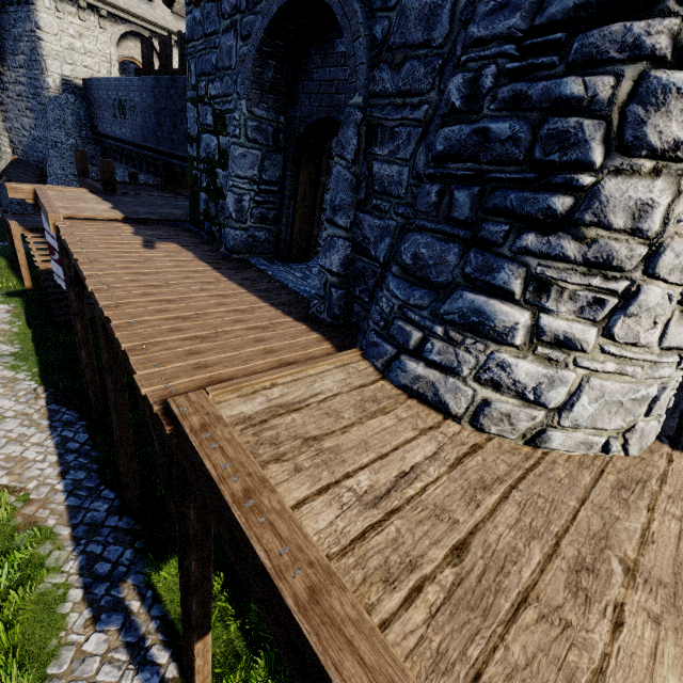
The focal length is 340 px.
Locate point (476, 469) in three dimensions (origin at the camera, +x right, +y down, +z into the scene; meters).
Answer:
(1.14, 1.08, 2.89)

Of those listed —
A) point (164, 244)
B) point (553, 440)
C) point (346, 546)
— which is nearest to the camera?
point (346, 546)

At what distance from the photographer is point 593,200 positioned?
8.67ft

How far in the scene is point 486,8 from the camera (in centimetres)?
303

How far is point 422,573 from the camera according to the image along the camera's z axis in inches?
80.0

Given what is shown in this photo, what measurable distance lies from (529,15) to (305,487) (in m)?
4.12

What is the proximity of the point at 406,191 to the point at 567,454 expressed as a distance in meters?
3.32

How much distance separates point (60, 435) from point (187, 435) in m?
9.84

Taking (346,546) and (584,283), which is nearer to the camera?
(346,546)

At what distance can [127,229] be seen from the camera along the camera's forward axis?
8055mm

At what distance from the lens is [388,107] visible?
409cm

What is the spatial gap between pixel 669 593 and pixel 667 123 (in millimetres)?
3133

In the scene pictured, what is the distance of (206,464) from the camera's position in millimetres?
2408

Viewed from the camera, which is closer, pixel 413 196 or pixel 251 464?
pixel 251 464

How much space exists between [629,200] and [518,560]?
270cm

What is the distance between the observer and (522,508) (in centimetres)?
260

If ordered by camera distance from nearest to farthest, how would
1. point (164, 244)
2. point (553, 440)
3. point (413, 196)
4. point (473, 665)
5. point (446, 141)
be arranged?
point (473, 665) < point (553, 440) < point (446, 141) < point (413, 196) < point (164, 244)

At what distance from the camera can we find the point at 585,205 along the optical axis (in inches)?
106

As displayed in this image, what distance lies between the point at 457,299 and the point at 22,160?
1261 inches

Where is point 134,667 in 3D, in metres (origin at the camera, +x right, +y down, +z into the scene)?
(-3.44, 5.43, 5.69)

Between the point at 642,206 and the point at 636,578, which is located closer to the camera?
the point at 636,578

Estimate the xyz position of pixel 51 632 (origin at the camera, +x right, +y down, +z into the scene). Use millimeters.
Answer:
(-5061, 5079, 5965)

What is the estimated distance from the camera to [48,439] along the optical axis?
9.42 meters
